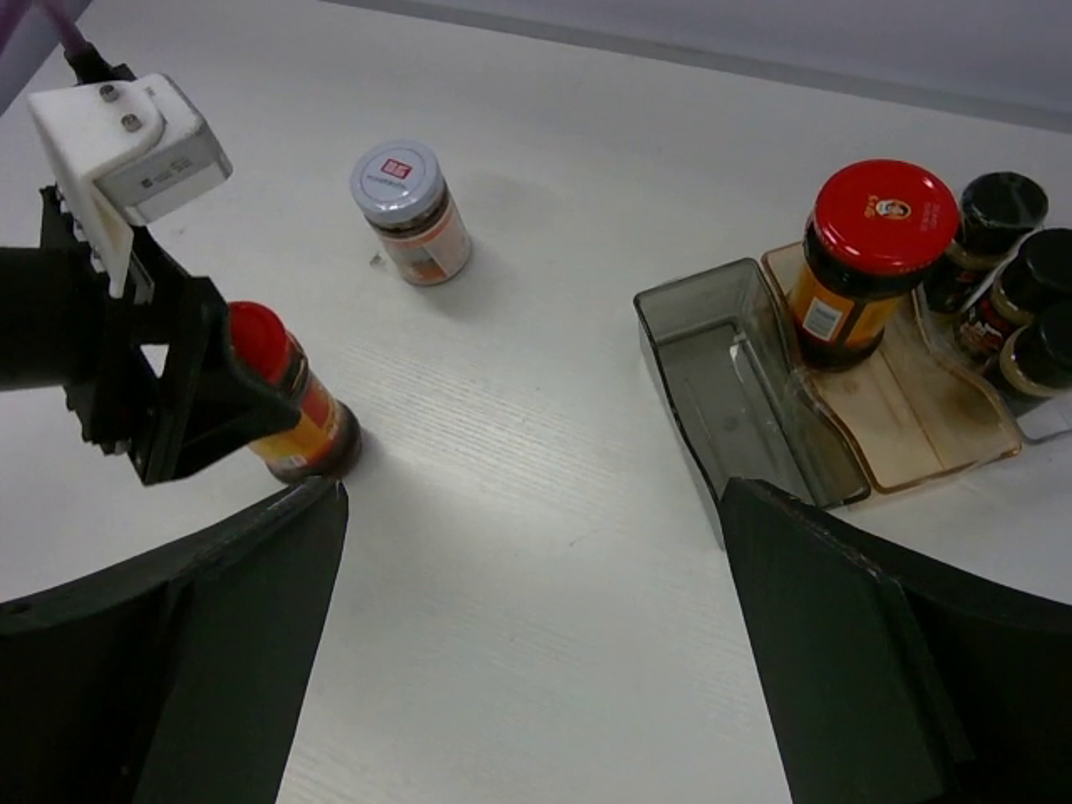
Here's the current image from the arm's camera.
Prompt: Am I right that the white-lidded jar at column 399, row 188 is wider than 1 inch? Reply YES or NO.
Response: YES

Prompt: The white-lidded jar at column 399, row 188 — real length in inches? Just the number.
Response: 4.2

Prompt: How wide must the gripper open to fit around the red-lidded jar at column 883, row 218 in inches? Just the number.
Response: 2.4

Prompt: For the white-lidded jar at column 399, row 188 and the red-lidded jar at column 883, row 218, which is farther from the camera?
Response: white-lidded jar

